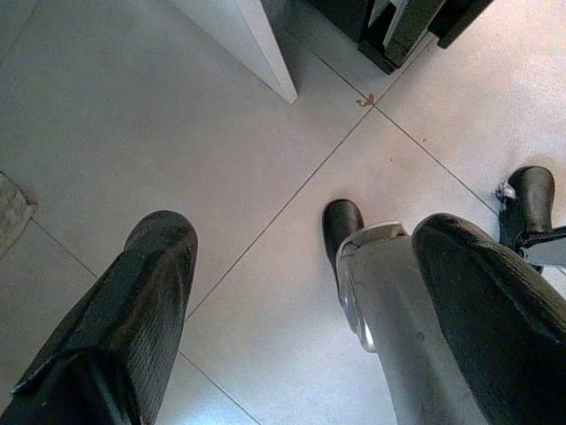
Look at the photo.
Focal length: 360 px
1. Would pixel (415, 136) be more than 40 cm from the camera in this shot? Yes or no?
yes
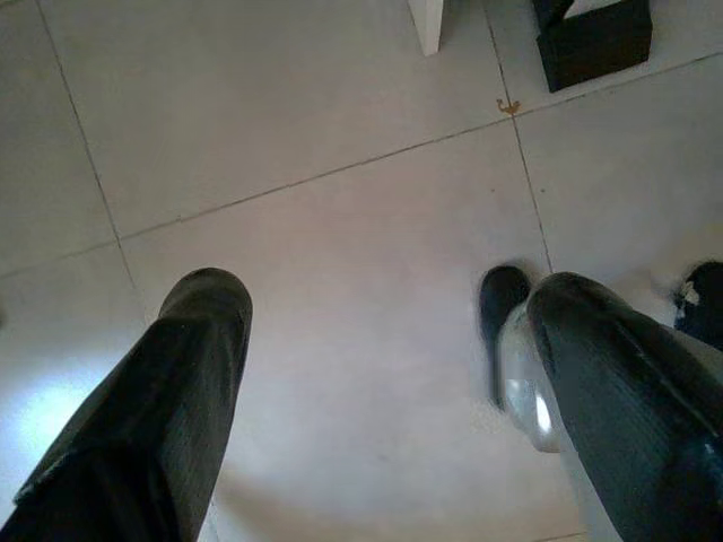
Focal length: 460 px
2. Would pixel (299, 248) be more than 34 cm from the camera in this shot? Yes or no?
yes
